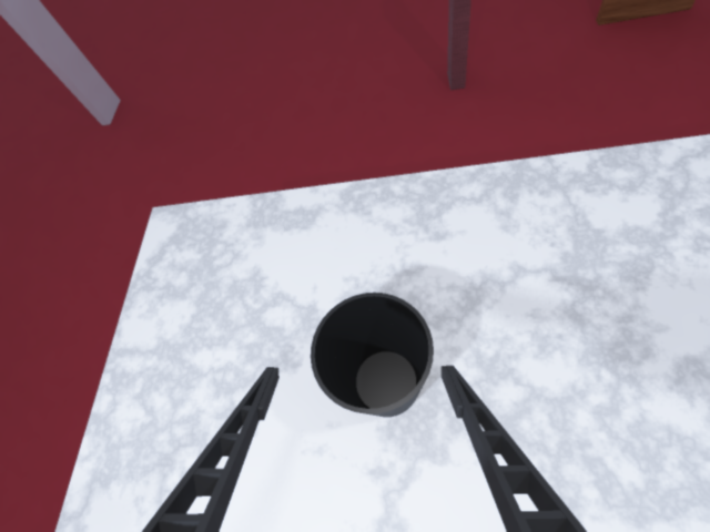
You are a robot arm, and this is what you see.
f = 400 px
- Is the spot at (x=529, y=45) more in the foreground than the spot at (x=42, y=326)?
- no
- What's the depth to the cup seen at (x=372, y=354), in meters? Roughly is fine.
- About 0.3 m.
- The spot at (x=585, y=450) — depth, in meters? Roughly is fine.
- 0.3 m from the camera.
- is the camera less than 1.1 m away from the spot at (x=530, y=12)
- no
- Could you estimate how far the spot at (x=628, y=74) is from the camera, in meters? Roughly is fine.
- The spot at (x=628, y=74) sits about 1.4 m away.
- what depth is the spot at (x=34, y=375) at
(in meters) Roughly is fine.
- 1.2 m or so.
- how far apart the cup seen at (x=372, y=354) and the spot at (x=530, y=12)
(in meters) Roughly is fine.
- Straight line: 1.9 m.
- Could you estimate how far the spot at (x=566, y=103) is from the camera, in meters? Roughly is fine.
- It's 1.4 m away.
